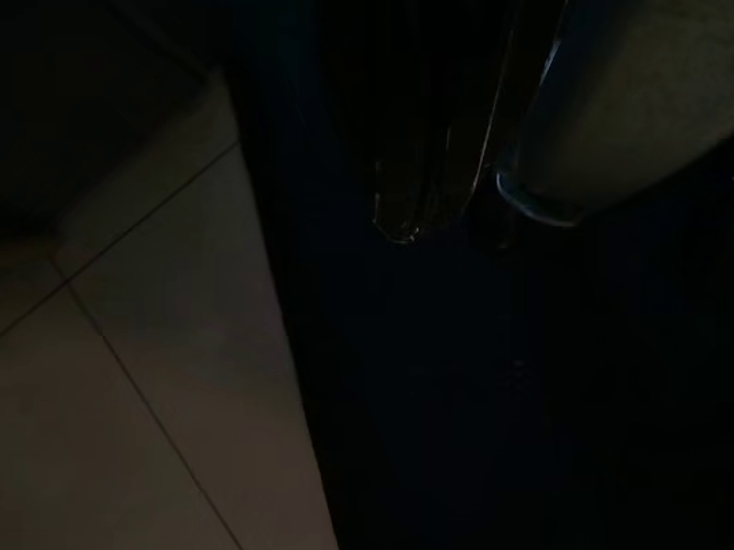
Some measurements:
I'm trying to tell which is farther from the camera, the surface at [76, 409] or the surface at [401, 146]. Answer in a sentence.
The more distant is the surface at [76, 409].
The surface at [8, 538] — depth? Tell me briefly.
Depth: 82.6 cm.
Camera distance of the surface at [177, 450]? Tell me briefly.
Close to 77.5 cm.
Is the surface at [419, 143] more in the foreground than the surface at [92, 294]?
yes
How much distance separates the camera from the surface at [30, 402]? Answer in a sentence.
It's roughly 81.9 cm from the lens.
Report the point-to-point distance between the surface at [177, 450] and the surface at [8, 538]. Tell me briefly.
31.7 cm
